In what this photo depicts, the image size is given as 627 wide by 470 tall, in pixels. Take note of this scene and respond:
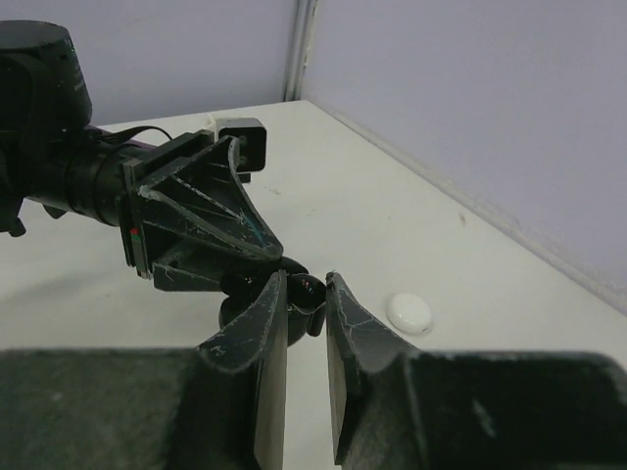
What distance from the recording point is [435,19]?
568 mm

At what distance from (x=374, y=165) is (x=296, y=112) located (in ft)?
0.738

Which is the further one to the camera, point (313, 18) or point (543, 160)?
point (313, 18)

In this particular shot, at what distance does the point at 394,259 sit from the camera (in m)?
0.492

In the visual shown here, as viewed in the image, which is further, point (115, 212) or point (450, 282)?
point (450, 282)

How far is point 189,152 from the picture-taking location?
261 mm

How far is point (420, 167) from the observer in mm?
670

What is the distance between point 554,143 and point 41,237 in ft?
2.071

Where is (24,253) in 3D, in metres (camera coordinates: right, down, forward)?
(-0.299, 0.017, 0.391)

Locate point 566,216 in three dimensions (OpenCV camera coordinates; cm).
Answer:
(34.5, -2.6, 51.6)

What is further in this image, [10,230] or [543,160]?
[543,160]

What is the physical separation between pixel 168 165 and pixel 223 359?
183mm

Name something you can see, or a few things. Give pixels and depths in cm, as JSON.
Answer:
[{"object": "round black charging case", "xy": [240, 297], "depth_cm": 19.4}, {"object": "white disc", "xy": [410, 311], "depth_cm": 40.9}]

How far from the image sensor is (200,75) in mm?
717

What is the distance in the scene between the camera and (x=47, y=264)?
386 mm

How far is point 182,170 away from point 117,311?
20.4cm

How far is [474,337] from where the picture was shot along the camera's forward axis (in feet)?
1.371

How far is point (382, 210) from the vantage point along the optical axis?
57.2 cm
